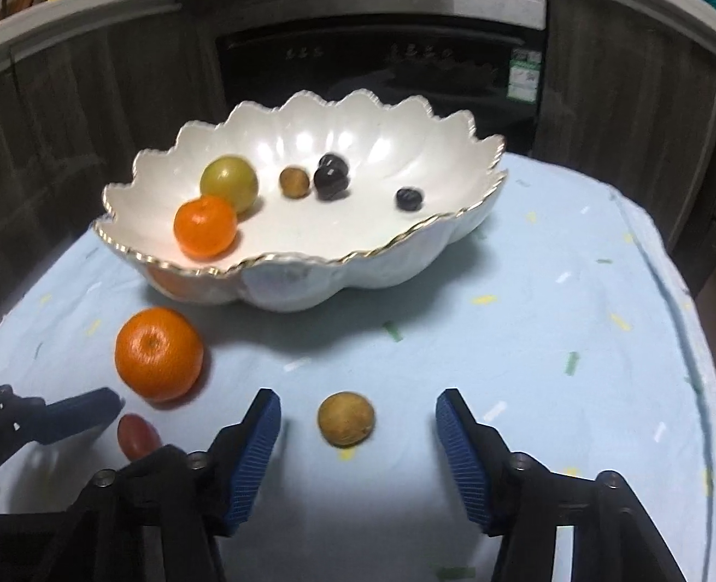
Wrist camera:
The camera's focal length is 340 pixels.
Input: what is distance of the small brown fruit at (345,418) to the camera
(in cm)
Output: Somewhere near 12.0 centimeters.
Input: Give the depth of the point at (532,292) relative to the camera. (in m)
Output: I'd estimate 0.182 meters.
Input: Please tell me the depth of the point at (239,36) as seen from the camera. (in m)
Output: I'd say 0.465 meters.
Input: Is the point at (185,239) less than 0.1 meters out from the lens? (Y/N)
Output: N
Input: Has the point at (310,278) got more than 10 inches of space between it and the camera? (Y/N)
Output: N
